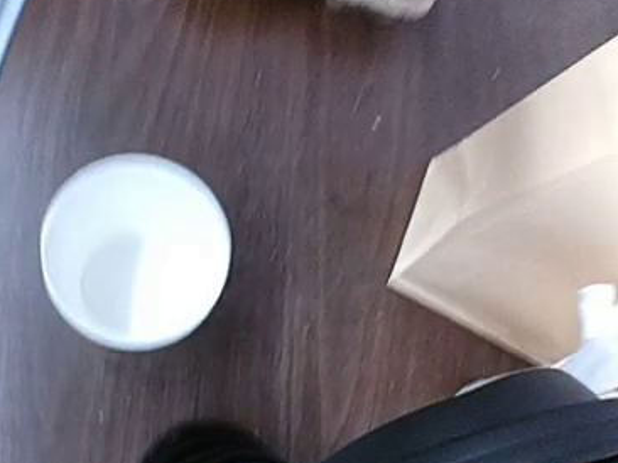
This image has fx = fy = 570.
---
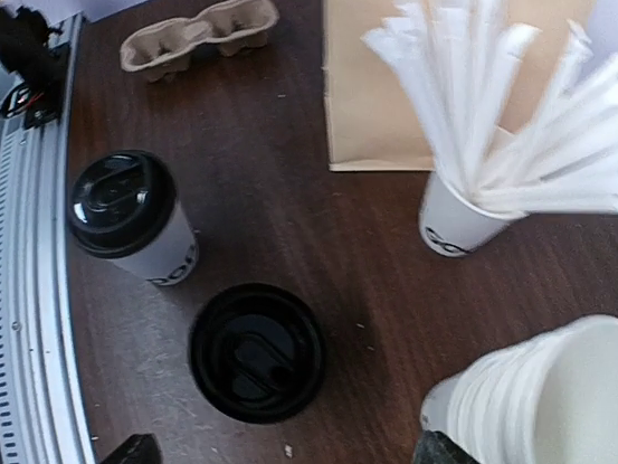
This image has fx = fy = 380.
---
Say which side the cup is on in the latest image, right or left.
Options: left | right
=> right
